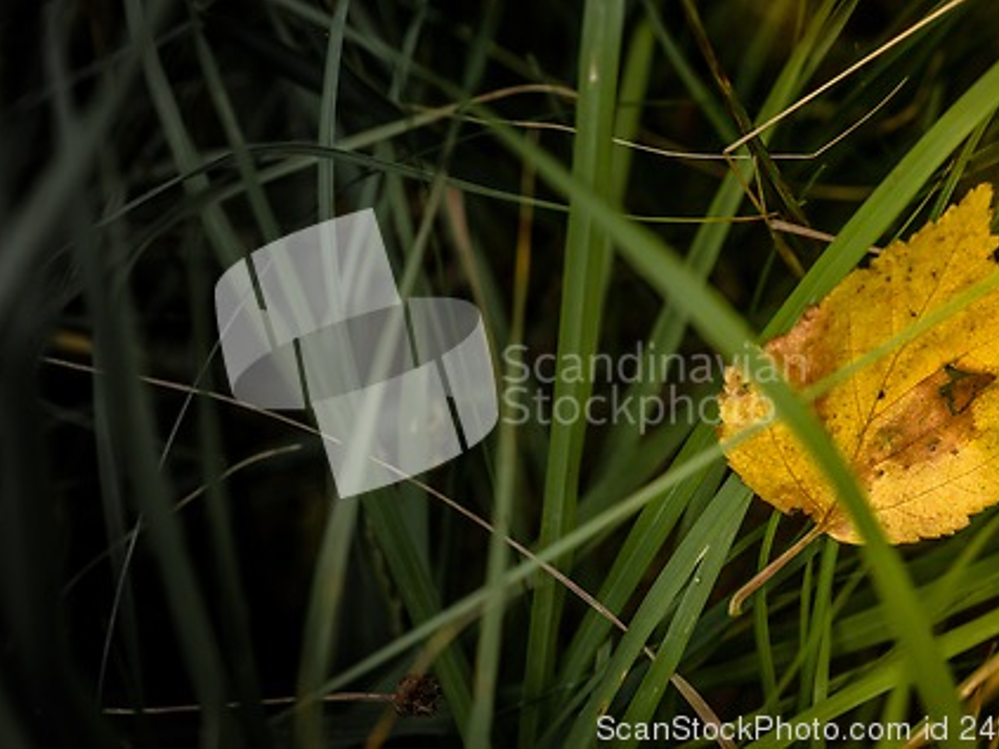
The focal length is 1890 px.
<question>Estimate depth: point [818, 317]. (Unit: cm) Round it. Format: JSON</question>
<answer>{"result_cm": 22}</answer>
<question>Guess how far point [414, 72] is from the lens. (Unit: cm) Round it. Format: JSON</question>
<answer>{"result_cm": 25}</answer>
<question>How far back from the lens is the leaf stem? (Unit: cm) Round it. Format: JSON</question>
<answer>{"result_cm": 22}</answer>
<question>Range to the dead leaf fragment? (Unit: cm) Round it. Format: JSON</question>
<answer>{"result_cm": 22}</answer>
